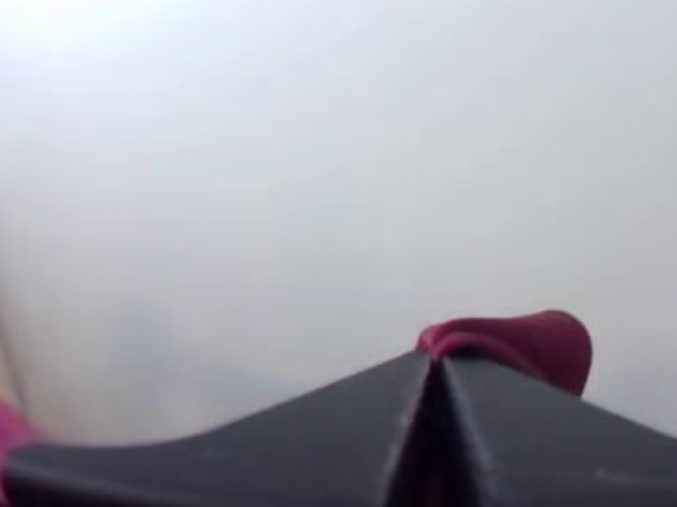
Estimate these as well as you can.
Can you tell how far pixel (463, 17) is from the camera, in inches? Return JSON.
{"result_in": 22}
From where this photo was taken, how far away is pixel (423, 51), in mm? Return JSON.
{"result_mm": 594}
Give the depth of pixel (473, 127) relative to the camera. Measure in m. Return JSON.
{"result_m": 0.59}
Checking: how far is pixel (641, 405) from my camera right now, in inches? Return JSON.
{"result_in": 23}
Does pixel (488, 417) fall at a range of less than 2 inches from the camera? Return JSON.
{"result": false}
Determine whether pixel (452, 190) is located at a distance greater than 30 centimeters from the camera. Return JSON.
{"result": true}
